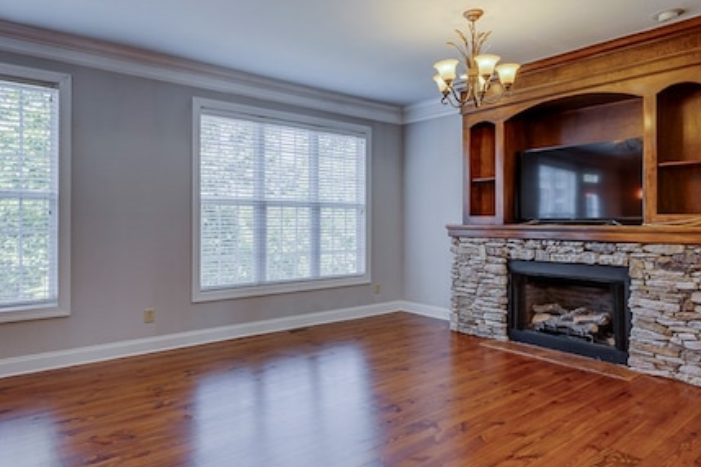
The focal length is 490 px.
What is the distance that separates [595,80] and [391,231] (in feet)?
10.2

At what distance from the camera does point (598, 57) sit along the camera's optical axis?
4.14 metres

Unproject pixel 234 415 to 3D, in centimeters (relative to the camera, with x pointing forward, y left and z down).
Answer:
(315, 72, 114)

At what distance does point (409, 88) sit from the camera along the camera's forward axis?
5541mm

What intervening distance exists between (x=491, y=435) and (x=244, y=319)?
3071 millimetres

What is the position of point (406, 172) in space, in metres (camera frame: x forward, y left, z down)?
(6.54, -0.75, -0.82)

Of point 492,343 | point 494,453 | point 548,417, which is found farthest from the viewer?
point 492,343

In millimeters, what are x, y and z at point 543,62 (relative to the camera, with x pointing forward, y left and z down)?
(4481, -1789, -1584)

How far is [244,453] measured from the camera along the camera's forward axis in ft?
8.70

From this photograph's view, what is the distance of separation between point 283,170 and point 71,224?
7.07 ft

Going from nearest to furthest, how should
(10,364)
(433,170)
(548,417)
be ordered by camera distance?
(548,417), (10,364), (433,170)

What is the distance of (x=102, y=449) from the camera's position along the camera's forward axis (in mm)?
2700

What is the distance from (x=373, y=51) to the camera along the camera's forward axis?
4.29 m

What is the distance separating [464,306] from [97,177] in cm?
376

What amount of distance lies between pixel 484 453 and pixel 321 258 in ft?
11.6

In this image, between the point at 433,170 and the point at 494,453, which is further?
the point at 433,170

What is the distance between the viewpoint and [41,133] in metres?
4.06

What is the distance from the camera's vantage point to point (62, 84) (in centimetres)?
412

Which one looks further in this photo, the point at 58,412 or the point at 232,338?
the point at 232,338

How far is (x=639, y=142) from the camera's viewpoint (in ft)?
13.3

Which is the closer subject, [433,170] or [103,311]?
[103,311]

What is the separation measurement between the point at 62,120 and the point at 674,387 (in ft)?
17.0

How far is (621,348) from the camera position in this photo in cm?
410
